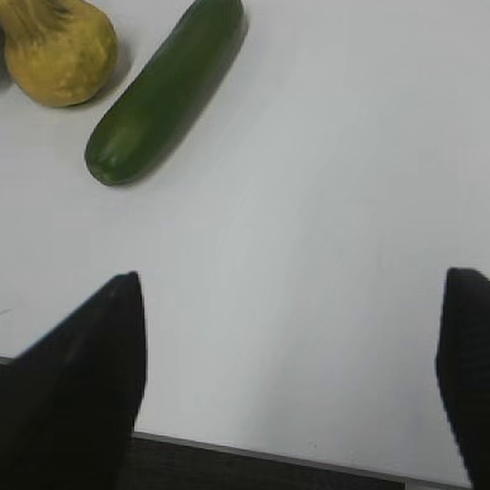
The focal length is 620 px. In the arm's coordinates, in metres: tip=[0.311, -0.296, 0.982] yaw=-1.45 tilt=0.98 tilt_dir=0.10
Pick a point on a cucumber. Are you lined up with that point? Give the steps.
Cucumber: pixel (166, 81)
Spot straight below the gripper: (271, 472)
Error right in the image: about -0.069 m
Error up in the image: about 0.225 m
Image right, in the arm's axes = (cos(yaw), sin(yaw)) = (cos(-1.45), sin(-1.45)) = (0.121, -0.993)
Image up, in the arm's axes = (-sin(yaw), cos(yaw)) = (0.993, 0.121)
Move = error right * image right + error up * image up = -0.069 * (0.121, -0.993) + 0.225 * (0.993, 0.121) = (0.215, 0.096) m
Goal = tip + move = (0.311, -0.296) + (0.215, 0.096) = (0.526, -0.200) m
Length of the move = sqrt(0.215^2 + 0.096^2) = 0.235 m
Lined up (within 0.02 m)? 0.235 >= 0.02, so no
